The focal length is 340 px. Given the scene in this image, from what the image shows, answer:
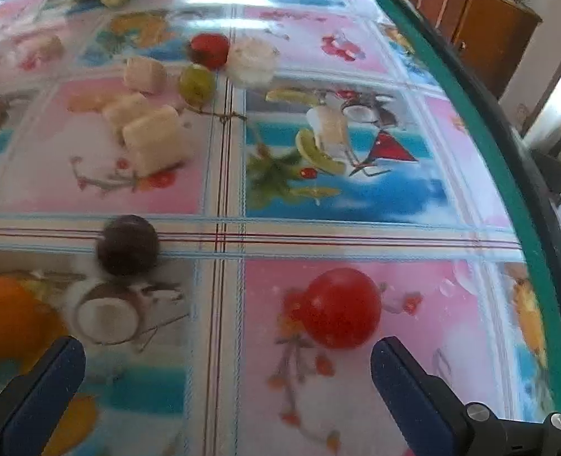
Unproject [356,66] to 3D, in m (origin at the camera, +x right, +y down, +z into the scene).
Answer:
(0.067, -0.133, 0.257)

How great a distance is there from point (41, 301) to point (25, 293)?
19mm

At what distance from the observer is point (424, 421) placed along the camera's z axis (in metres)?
0.07

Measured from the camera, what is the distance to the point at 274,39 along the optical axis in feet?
0.88

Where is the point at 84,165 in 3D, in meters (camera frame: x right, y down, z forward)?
(-0.111, -0.037, 0.170)

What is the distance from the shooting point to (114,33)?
10.25 inches

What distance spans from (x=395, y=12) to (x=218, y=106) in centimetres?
32.1

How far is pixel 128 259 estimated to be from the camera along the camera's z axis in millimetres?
128

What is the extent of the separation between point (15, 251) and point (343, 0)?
432 mm

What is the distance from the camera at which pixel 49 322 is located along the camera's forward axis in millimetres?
121

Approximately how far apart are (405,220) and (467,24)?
129.0 centimetres

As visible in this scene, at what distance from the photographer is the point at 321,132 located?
0.20 m

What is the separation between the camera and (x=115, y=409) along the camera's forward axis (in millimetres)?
108

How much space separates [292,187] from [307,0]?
0.976ft

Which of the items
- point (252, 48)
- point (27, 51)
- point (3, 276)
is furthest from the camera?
point (27, 51)

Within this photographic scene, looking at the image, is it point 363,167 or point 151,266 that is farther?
point 363,167

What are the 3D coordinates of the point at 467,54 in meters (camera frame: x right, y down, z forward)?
(0.772, -0.680, 1.090)

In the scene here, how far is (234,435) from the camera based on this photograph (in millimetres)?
110

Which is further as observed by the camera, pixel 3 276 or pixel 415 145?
pixel 415 145

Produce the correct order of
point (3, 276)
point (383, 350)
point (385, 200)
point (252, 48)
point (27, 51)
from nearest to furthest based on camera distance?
point (383, 350) → point (3, 276) → point (385, 200) → point (252, 48) → point (27, 51)

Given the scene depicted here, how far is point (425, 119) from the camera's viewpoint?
0.23m

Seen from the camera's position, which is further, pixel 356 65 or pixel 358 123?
pixel 356 65

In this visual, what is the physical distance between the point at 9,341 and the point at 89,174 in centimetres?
10.3
